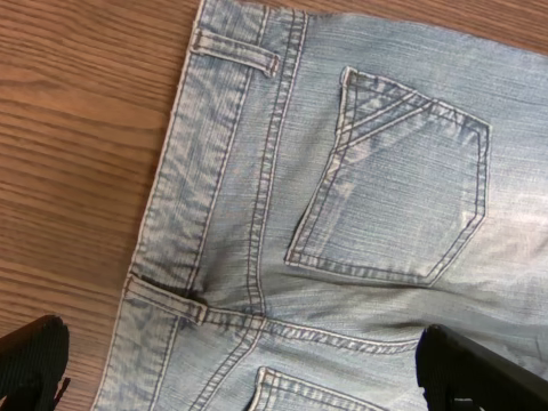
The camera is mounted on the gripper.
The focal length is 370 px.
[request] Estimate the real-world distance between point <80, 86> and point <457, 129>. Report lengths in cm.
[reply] 25.5 centimeters
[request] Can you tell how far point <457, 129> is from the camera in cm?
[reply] 26.7 centimeters
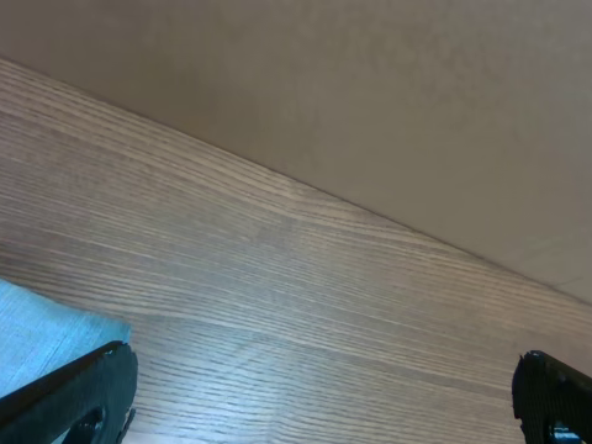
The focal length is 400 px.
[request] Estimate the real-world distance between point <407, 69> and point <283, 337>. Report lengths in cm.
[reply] 25.0 centimeters
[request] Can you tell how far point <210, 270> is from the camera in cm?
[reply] 36.2 centimeters
